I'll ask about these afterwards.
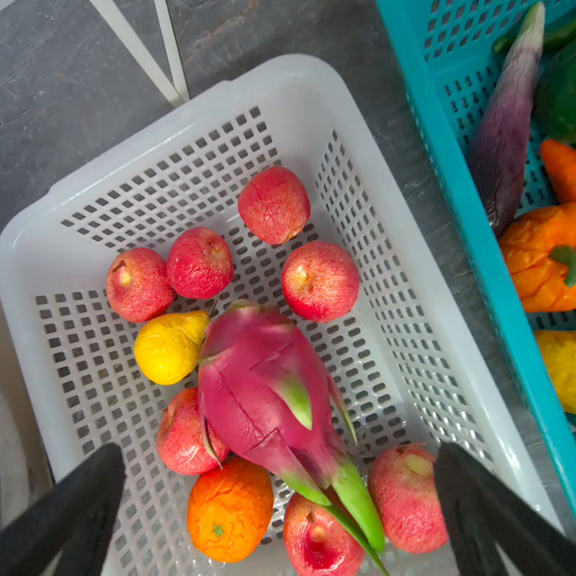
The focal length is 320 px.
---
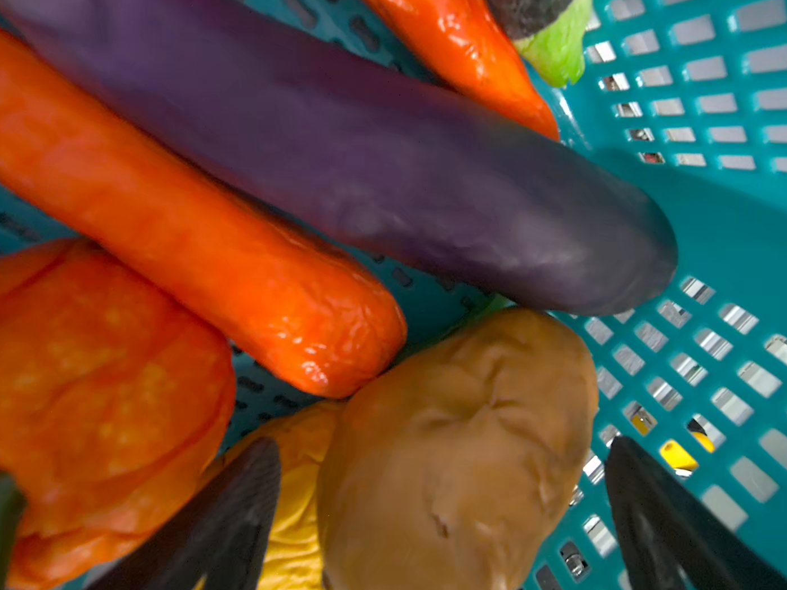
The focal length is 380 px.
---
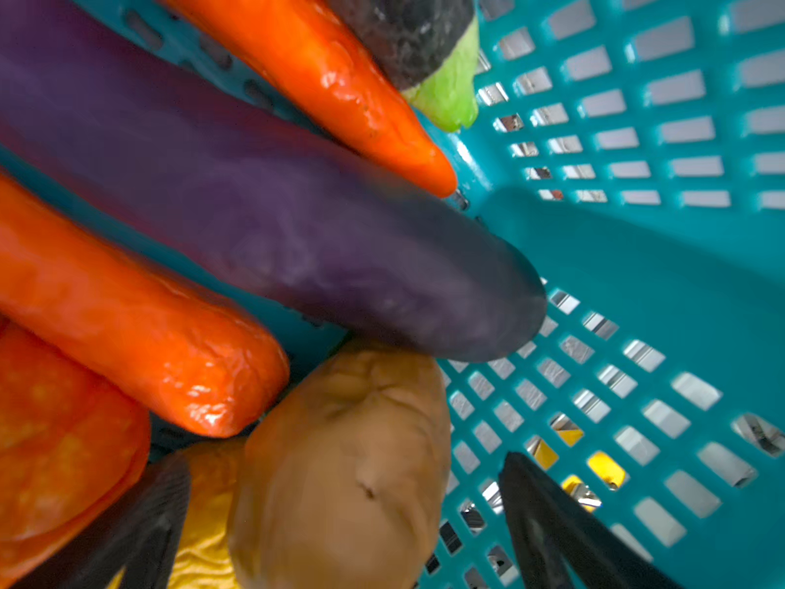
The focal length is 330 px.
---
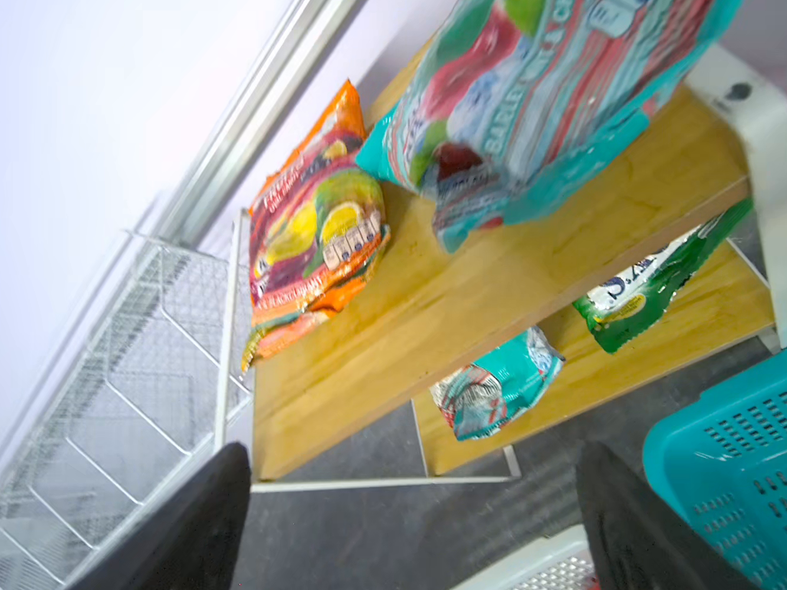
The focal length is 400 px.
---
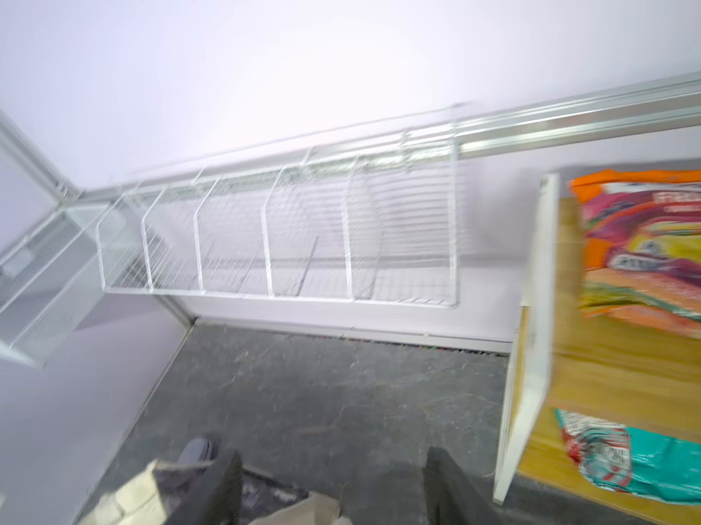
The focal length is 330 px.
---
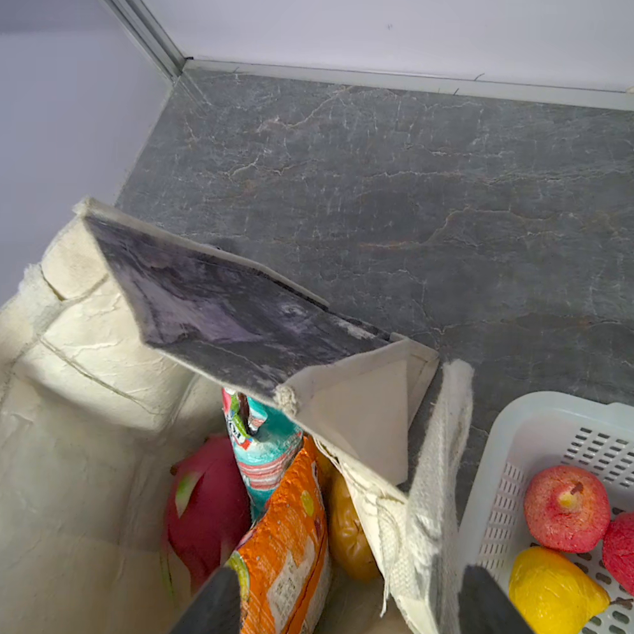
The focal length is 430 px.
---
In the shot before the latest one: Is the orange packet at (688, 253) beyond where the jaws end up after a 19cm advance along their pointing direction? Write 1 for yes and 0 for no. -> 0
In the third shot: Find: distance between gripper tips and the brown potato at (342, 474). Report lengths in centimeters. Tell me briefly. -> The brown potato at (342, 474) lies roughly 2.4cm from the fingertips.
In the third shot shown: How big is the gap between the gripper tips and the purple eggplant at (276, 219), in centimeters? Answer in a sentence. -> The Euclidean distance from the gripper fingertips to the purple eggplant at (276, 219) is 6.9cm.
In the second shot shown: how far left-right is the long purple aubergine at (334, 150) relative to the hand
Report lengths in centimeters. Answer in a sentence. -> I need to move sideways to line up with the long purple aubergine at (334, 150), and the move is 2.1cm left.
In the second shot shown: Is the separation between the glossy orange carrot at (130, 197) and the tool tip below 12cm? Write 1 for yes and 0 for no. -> 1
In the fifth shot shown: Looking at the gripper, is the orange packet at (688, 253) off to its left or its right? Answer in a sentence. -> With respect to the fingers, the orange packet at (688, 253) is located on the right.
